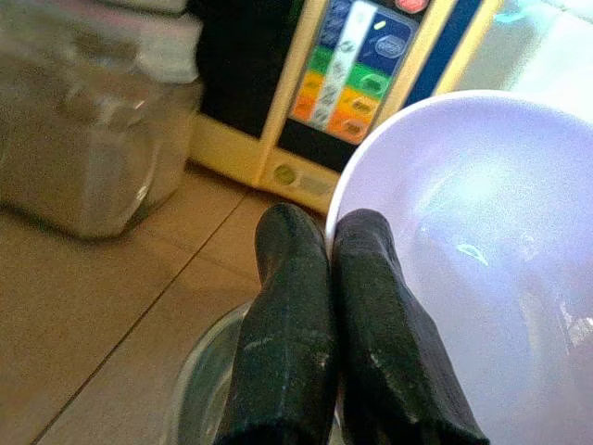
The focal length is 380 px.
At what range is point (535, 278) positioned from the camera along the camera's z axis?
0.151 m

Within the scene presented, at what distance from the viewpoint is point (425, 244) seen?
15.2 cm

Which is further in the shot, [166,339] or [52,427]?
[166,339]

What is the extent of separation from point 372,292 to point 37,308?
0.681 feet

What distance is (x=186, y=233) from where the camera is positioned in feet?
0.966

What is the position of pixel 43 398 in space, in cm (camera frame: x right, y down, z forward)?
(-11.4, 7.8, 16.8)

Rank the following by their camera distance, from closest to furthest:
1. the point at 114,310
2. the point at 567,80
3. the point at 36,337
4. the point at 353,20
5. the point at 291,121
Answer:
1. the point at 36,337
2. the point at 114,310
3. the point at 353,20
4. the point at 291,121
5. the point at 567,80

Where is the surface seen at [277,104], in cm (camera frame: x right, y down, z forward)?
(-1.7, -10.2, 31.7)

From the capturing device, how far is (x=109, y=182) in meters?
0.227

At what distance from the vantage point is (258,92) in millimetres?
316

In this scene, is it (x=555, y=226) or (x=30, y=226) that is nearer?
(x=555, y=226)

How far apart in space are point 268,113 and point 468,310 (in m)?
0.235

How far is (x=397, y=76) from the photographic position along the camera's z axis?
11.59 inches

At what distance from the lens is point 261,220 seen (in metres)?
0.106

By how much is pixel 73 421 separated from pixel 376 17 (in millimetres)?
310

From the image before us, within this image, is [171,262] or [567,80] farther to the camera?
[567,80]

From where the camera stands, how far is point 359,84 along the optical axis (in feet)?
0.987

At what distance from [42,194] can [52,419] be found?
0.133m

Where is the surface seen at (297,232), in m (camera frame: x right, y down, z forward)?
(0.000, 0.002, 0.087)

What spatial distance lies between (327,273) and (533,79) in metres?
0.477

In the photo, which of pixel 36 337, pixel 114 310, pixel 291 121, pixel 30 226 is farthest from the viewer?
pixel 291 121

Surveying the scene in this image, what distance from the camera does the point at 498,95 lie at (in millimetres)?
124

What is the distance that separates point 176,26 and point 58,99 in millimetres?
81
